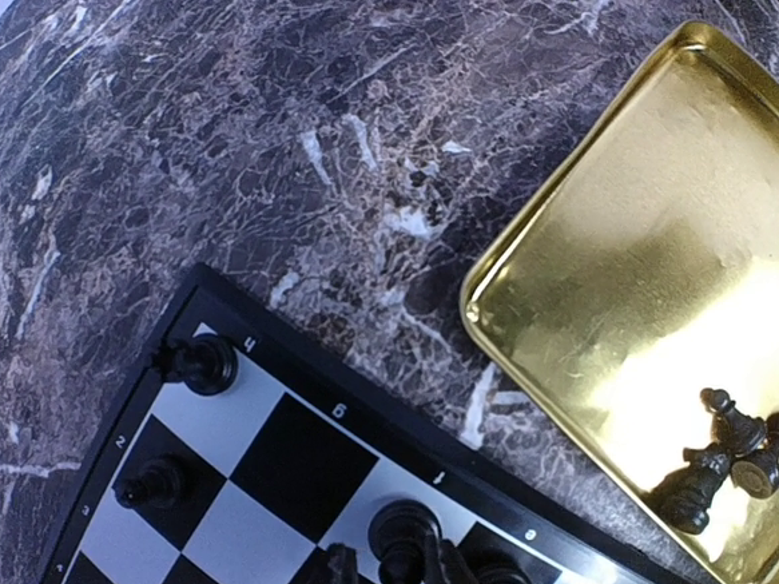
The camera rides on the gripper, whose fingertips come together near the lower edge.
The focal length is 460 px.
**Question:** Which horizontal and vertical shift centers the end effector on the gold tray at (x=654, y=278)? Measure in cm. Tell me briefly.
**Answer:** About 8.7 cm to the right and 4.5 cm up.

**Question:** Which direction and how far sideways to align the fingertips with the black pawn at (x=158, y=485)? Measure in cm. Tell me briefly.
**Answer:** From here, 6.6 cm to the left.

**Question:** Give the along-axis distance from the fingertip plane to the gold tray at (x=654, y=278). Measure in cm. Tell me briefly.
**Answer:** Still 6.4 cm.

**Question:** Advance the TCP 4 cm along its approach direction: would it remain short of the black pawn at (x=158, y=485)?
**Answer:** No.

